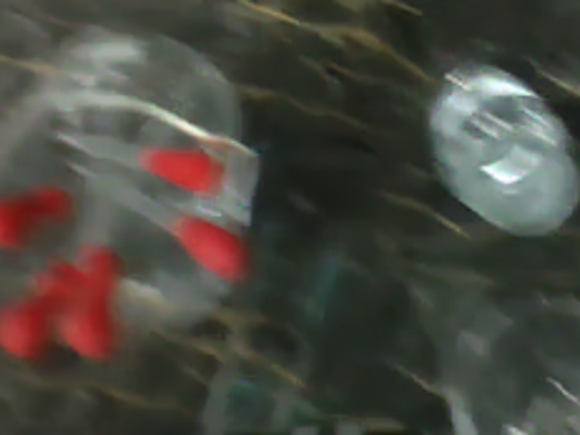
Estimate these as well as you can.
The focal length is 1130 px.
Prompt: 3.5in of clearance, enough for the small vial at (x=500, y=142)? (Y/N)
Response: Y.

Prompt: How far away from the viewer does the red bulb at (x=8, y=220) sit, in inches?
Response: 18.6in.

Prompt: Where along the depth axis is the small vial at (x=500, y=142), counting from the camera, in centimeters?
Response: 47.7cm.

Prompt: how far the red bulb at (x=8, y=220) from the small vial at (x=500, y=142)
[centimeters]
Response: 20.8cm.

